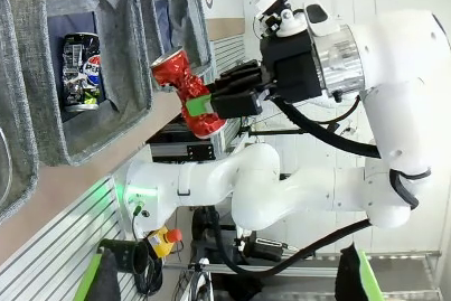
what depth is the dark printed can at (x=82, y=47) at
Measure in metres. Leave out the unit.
0.553

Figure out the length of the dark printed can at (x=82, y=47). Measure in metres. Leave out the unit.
0.113

